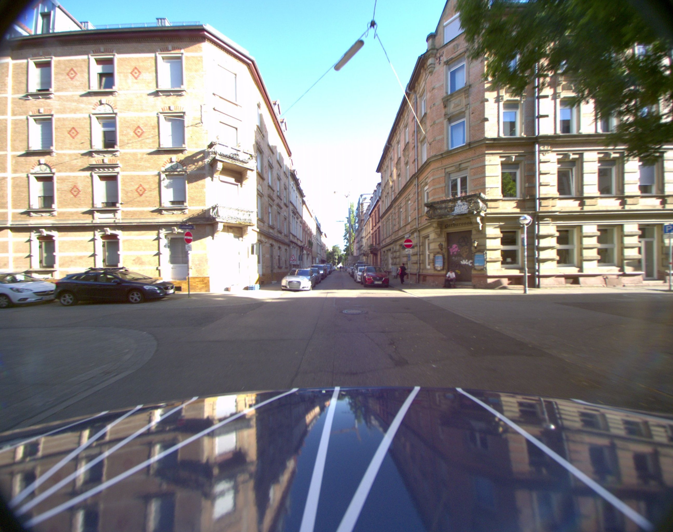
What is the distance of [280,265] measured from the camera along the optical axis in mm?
23455

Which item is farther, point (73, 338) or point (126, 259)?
point (126, 259)

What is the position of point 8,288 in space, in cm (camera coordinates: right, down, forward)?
(-1370, 81, 982)

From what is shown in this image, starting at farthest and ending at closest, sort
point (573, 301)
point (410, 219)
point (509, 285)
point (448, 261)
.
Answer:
point (410, 219), point (448, 261), point (509, 285), point (573, 301)

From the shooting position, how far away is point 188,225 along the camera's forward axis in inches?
522

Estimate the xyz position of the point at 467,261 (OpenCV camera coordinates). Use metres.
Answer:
(7.91, -0.43, 14.41)

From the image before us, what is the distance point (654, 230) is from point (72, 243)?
3326 cm

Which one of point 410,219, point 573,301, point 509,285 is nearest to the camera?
point 573,301

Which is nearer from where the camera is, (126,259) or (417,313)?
(417,313)

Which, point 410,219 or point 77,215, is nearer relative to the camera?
point 77,215

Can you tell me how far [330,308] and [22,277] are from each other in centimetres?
1448

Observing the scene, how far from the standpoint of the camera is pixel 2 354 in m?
4.52

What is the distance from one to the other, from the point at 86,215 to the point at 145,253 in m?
4.02

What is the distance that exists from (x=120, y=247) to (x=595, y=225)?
26.8 metres

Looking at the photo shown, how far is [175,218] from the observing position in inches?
529

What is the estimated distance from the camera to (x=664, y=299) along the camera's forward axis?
28.3ft

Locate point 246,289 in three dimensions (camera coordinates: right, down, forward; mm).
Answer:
(-5728, 1296, 14883)

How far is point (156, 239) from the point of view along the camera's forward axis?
1349 centimetres

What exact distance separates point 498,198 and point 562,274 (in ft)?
17.9

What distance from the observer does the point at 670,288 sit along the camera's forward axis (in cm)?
1109

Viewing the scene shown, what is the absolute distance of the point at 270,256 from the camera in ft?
64.4

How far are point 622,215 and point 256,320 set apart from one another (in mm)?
19702

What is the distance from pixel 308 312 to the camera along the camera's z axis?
8.34 meters
